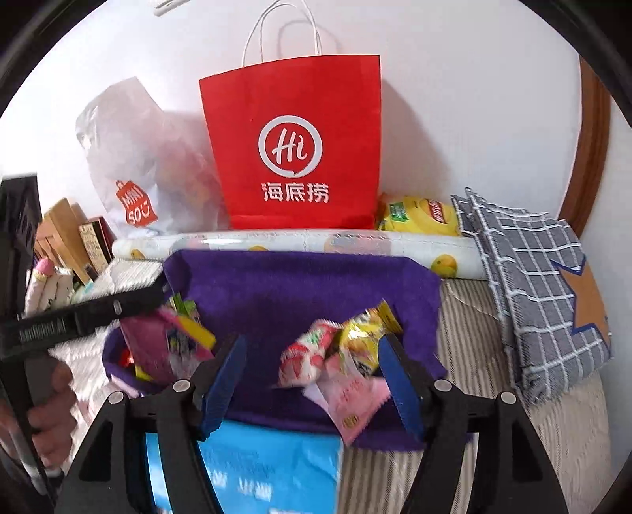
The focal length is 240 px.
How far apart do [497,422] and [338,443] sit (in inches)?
4.15

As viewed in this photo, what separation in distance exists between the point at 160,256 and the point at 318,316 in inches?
11.18

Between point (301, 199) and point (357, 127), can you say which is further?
point (301, 199)

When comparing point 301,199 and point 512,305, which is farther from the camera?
point 301,199

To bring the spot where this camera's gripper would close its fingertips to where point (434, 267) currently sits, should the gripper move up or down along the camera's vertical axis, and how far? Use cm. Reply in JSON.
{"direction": "up", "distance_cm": 4.7}

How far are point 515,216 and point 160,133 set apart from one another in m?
0.59

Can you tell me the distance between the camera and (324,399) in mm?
160

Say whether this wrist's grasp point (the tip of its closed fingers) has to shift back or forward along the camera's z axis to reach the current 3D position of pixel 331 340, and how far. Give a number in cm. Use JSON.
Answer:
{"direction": "forward", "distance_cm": 6.5}

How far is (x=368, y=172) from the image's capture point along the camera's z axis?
275 mm

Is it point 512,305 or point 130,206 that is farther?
point 130,206

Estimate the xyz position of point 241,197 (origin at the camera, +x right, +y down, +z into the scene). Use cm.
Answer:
(-10.7, -11.7, 34.0)

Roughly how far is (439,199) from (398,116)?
0.17 meters

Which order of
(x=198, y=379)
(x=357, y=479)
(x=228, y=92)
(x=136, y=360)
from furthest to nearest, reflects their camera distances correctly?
(x=228, y=92) → (x=136, y=360) → (x=357, y=479) → (x=198, y=379)

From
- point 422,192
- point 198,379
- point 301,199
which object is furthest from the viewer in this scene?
point 422,192

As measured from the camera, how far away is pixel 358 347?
19.5cm

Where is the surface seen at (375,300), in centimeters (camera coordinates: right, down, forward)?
(7.3, 2.9, 27.3)

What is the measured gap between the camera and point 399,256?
11.26 inches

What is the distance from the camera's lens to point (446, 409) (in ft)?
0.20

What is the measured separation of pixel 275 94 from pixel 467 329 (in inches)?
14.11

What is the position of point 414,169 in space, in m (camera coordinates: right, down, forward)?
(0.174, -0.181, 0.361)

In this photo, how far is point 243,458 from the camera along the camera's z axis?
11.4 centimetres

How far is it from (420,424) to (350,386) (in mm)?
98

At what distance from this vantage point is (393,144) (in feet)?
1.12

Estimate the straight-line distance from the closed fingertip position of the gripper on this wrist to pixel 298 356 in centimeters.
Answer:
6.6

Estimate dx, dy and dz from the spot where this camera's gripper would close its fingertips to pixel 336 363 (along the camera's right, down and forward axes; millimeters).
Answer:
(17, 30, 47)

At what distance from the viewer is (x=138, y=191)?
0.992 feet

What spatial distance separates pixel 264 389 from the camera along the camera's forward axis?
207 mm
